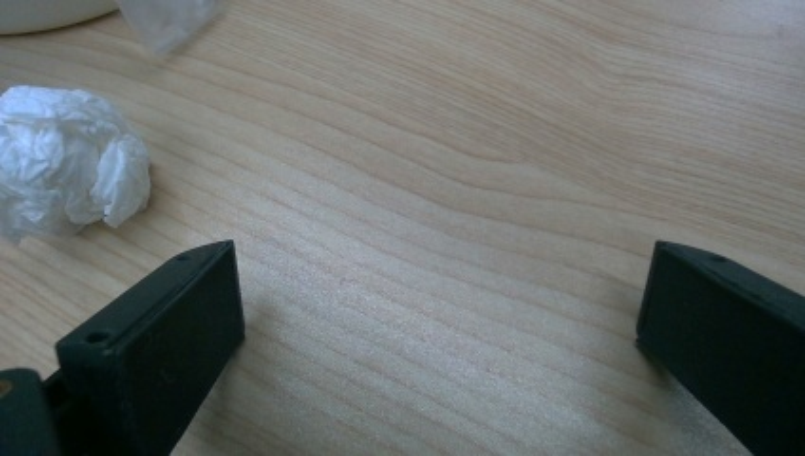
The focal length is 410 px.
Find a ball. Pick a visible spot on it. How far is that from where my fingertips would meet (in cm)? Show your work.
Where the fingertips would meet: at (434, 259), depth ≈ 11.2 cm
Ball: at (67, 158), depth ≈ 8.4 cm
Forward = object depth - fingertip depth = 8.4 - 11.2 = -2.8 cm
Right of the fingertips ≈ -7.7 cm
Down from the fingertips ≈ -2.3 cm
Straight-line distance = √(forward² + right² + down²) = √((-2.8)² + (-7.7)² + (-2.3)²) = 8.5 cm
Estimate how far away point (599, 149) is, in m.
0.116
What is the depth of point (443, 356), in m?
0.091
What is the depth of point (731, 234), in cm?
10.4
